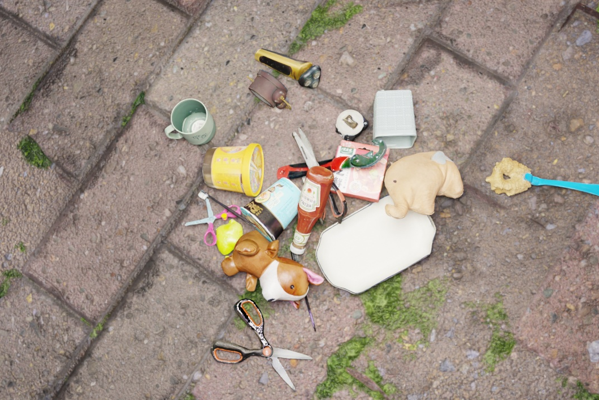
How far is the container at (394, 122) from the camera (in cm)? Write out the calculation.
Opposite edges: (394, 90), (394, 148)
Actual span parallel to the image plane: about 13.1 cm
Span in the image = 148 - 90 = 58 px
Focal length: about 520 px
Depth = focal length * actual span / span in the image = 520 * 13.1 / 58 = 117.4 cm
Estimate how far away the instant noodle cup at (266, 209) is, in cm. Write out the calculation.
Opposite edges: (254, 226), (296, 185)
Actual span parallel to the image plane: about 13.0 cm
Span in the image = sqrt((296 - 254)^2 + (226 - 185)^2) = 59 px
Depth = focal length * actual span / span in the image = 520 * 13.0 / 59 = 114.6 cm
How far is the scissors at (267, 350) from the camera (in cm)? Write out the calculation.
Opposite edges: (212, 344), (295, 388)
Actual span parallel to the image plane: about 20.7 cm
Span in the image = sqrt((295 - 212)^2 + (388 - 344)^2) = 94 px
Depth = focal length * actual span / span in the image = 520 * 20.7 / 94 = 114.5 cm
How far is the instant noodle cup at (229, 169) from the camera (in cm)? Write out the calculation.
Opposite edges: (202, 169), (264, 169)
Actual span parallel to the image plane: about 13.9 cm
Span in the image = 264 - 202 = 62 px
Depth = focal length * actual span / span in the image = 520 * 13.9 / 62 = 116.6 cm
